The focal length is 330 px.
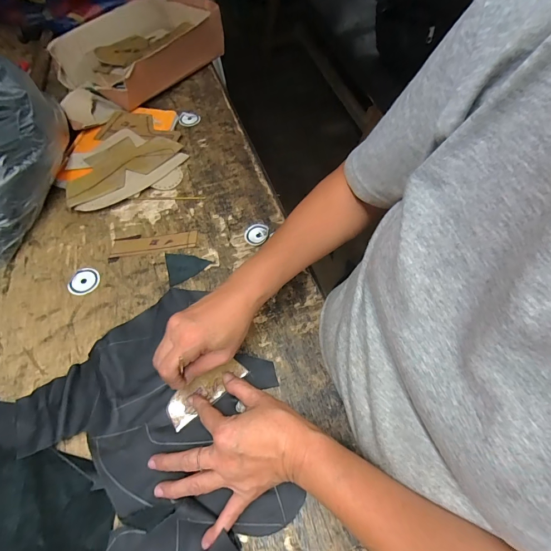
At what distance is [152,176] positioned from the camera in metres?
0.517

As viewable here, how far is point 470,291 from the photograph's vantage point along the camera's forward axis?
0.203 metres

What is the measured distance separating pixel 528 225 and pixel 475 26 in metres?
0.130

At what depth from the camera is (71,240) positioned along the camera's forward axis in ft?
1.524

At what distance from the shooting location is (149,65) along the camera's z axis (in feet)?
1.812

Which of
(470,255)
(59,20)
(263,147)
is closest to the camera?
(470,255)

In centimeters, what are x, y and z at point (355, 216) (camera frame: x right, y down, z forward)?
(9.1, -6.7, 37.4)

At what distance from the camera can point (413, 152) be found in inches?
10.45

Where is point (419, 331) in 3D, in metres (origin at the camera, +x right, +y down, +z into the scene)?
(0.101, 0.040, 0.231)

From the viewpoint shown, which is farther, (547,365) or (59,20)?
(59,20)

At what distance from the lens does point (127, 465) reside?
1.039ft

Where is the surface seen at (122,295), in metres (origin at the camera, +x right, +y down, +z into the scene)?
(-0.195, 0.026, 0.420)

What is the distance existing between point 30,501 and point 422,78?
48.9 cm

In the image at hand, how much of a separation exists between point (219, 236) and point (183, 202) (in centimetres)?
8.9

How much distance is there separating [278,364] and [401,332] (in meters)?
0.171

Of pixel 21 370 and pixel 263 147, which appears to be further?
pixel 263 147

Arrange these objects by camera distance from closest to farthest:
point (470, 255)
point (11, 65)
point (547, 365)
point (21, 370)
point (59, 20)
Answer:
point (547, 365)
point (470, 255)
point (21, 370)
point (11, 65)
point (59, 20)

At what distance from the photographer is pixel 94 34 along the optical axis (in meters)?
0.655

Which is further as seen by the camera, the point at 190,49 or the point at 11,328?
the point at 190,49

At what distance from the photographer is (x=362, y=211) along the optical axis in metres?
0.375

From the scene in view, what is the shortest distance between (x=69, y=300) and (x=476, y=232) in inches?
17.50

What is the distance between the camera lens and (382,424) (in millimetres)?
276
